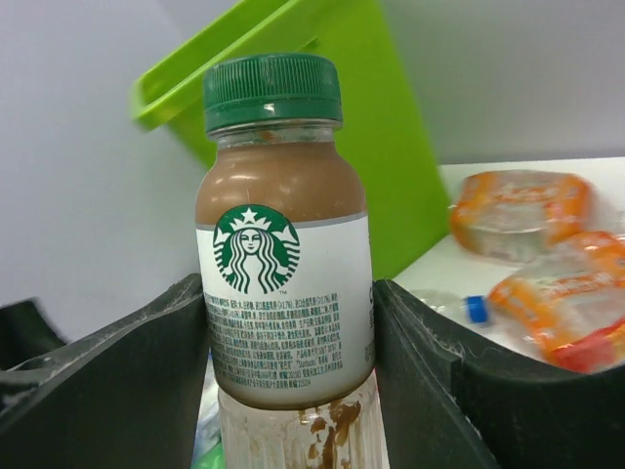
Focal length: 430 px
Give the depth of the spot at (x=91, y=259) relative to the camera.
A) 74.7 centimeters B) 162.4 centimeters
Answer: A
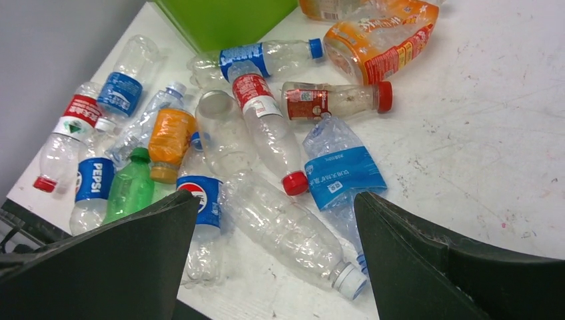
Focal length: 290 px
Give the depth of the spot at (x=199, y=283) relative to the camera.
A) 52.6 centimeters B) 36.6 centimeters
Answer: B
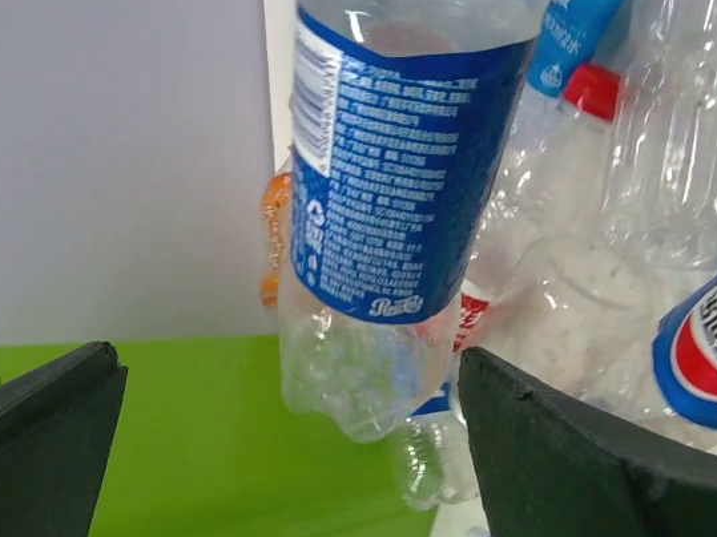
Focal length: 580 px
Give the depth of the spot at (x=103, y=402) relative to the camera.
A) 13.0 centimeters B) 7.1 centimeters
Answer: A
